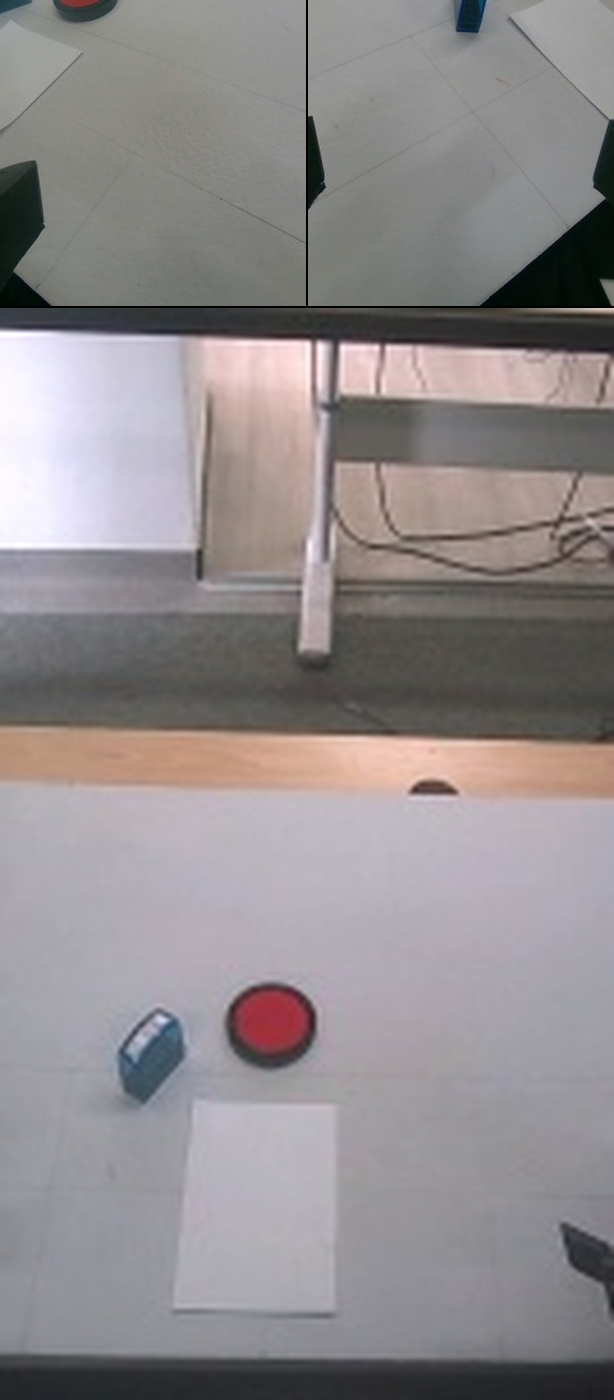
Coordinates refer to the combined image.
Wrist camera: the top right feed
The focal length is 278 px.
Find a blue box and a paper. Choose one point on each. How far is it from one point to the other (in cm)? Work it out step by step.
Blue box: pixel (471, 13), depth: about 23.4 cm
Paper: pixel (609, 58), depth: about 25.4 cm
Difference in the image plane: about 13.3 cm
Depth difference = 25.4 - 23.4 = 2.0 cm
Total distance = sqrt(difference in the image plane^2 + depth difference^2) = sqrt(13.3^2 + 2.0^2) = 13.4 cm
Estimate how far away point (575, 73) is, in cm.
24.2
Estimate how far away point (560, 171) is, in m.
0.201
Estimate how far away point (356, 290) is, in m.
0.155
